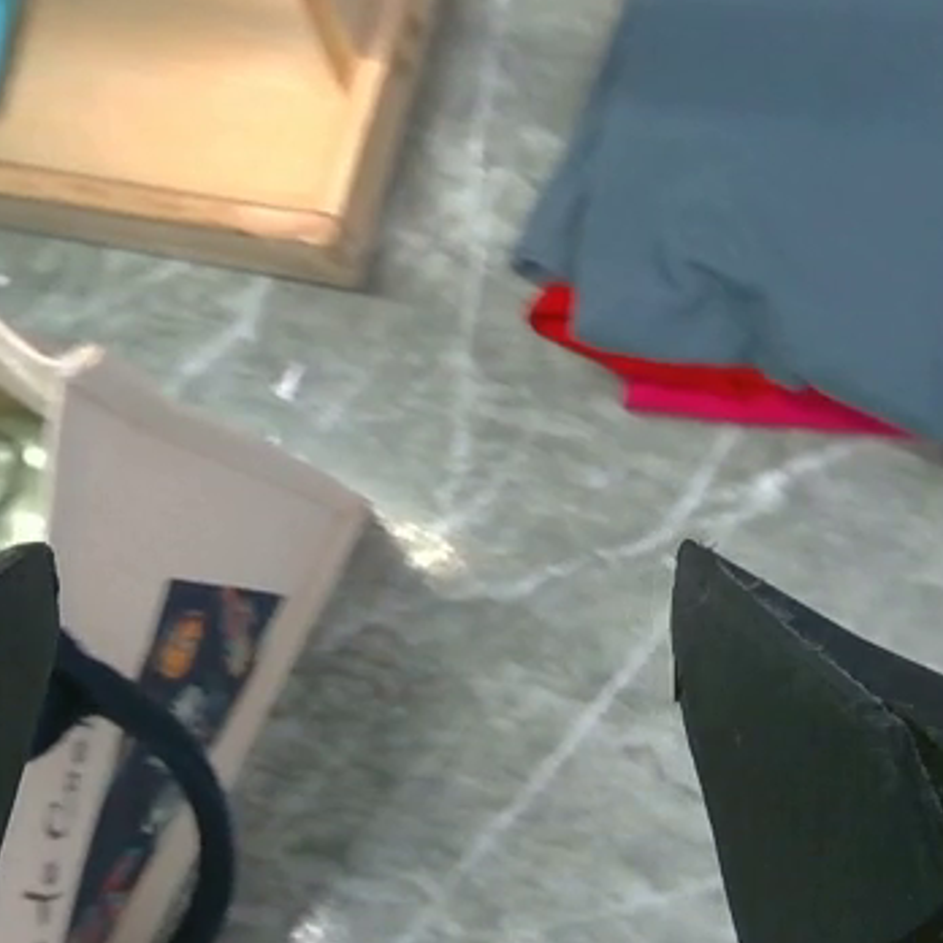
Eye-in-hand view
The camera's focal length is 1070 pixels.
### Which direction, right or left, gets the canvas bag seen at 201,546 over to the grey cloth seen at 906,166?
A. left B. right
B.

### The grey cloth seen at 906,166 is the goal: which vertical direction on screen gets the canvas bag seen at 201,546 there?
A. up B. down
A.

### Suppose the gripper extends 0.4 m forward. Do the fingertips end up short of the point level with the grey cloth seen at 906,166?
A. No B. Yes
A.

